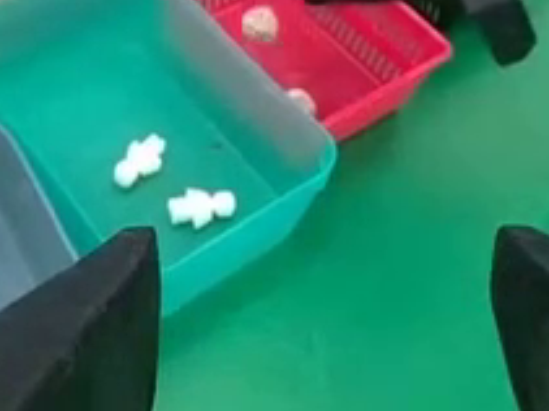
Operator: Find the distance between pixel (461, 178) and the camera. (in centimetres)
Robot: 50.9cm
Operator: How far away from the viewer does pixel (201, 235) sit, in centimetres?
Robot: 45.3cm
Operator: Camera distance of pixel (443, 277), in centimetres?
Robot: 47.0cm
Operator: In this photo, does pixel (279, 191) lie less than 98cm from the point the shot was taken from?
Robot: yes
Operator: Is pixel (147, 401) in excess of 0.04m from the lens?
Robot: yes
